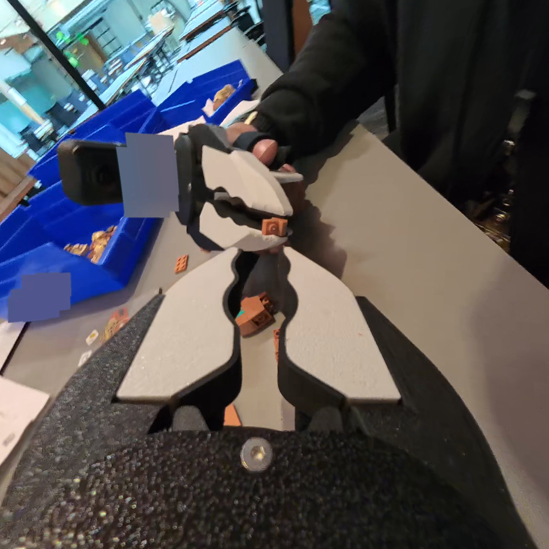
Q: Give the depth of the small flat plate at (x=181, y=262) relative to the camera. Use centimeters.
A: 32.4 centimeters
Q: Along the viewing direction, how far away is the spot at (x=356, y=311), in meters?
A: 0.089 meters
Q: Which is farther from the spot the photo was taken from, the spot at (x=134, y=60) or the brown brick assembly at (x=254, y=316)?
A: the spot at (x=134, y=60)
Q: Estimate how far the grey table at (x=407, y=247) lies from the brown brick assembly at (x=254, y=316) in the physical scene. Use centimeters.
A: 13.3 centimeters
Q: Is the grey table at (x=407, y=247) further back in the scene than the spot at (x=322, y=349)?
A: yes
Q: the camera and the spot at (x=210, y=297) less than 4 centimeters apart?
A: no
